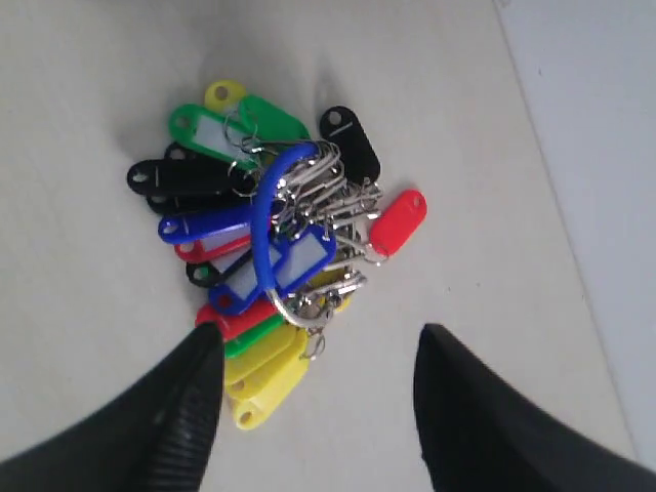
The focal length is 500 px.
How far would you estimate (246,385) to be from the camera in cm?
24.0

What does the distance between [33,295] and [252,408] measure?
11.0 cm

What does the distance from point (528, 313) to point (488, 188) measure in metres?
0.091

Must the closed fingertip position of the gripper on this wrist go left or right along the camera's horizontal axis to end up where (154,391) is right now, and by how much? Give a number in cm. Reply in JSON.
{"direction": "left", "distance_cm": 2.8}

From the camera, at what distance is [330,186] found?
25.5cm

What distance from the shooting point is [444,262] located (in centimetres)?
31.5

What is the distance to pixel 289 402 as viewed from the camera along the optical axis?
26.2 centimetres

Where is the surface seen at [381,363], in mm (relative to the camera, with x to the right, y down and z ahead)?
(32, 80, 290)

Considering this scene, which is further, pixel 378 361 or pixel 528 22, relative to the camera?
pixel 528 22

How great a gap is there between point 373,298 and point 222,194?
10.9cm

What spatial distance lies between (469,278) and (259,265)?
0.166 meters

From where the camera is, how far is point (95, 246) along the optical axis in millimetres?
223

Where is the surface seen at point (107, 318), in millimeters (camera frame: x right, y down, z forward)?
(-96, 41, 223)

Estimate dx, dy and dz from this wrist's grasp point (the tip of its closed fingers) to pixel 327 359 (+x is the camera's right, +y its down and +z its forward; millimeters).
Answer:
(1, 41, 154)

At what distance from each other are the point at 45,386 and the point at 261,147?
13.8 centimetres

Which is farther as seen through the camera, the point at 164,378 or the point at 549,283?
the point at 549,283

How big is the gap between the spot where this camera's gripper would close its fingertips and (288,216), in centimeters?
12.8

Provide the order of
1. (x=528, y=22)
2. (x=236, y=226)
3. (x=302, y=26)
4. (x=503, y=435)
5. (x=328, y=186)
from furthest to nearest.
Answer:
(x=528, y=22)
(x=302, y=26)
(x=328, y=186)
(x=236, y=226)
(x=503, y=435)

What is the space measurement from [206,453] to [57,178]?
161 mm

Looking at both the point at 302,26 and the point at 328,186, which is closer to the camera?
the point at 328,186

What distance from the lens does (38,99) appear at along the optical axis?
215 mm

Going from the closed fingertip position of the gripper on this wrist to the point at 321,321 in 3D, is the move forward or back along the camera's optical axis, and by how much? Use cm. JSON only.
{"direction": "forward", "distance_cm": 12.4}

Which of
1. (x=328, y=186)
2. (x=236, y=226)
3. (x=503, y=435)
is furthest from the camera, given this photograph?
(x=328, y=186)

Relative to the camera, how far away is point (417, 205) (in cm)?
30.1

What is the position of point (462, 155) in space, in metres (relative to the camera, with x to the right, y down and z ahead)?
(0.088, -0.045, 0.326)

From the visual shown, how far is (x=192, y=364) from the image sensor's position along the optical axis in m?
0.093

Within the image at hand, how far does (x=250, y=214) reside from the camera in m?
0.231
